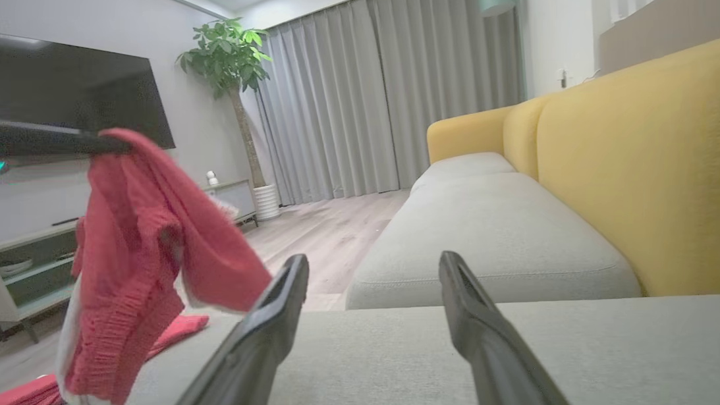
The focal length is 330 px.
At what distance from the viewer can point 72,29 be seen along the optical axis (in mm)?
2293

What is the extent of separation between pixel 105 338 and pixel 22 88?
2577 mm

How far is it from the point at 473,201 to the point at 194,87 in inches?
124.29

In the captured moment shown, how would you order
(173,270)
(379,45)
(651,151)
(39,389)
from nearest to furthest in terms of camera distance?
(173,270) → (39,389) → (651,151) → (379,45)

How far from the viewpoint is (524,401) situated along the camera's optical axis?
57 mm

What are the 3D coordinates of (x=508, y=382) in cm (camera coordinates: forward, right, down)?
(6.1, 3.0, 3.7)

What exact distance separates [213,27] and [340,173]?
195.2 cm

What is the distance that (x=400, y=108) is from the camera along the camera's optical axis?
3791mm

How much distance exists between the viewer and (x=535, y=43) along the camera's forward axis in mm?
2668

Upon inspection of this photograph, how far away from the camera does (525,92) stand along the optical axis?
3328 mm

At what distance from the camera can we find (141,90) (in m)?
2.66

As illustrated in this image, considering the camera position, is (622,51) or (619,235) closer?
(619,235)

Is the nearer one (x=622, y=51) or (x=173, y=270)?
(x=173, y=270)

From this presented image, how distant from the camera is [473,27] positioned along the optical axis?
343.0 cm

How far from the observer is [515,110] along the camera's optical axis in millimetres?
2086

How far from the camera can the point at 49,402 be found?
0.38 meters

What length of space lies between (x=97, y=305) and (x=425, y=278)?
0.54 metres

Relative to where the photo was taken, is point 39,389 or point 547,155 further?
point 547,155

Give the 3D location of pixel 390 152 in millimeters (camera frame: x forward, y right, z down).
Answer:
(3916, 368, -584)

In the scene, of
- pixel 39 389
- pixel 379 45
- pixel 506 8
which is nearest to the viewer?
pixel 39 389

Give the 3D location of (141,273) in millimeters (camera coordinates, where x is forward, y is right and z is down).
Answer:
(232, -158, 51)

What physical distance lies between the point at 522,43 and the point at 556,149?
8.535 ft

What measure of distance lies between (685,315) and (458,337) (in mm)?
428
